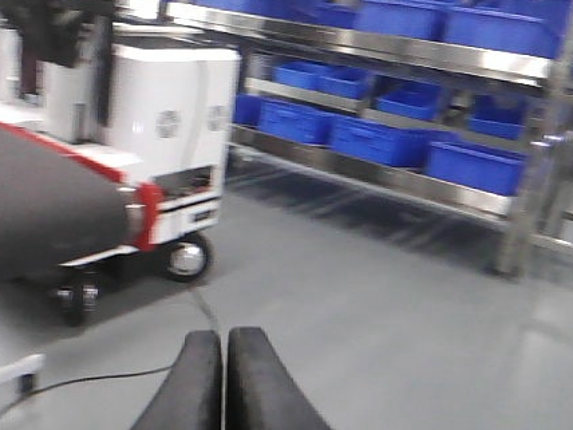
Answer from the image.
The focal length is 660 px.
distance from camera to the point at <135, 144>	1.96 m.
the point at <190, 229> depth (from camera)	2.27 m.
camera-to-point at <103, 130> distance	2.00 m.
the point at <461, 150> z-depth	2.84 m.
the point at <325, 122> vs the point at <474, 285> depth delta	0.45 m.
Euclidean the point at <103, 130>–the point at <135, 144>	0.13 m.
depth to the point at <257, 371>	0.10 m.
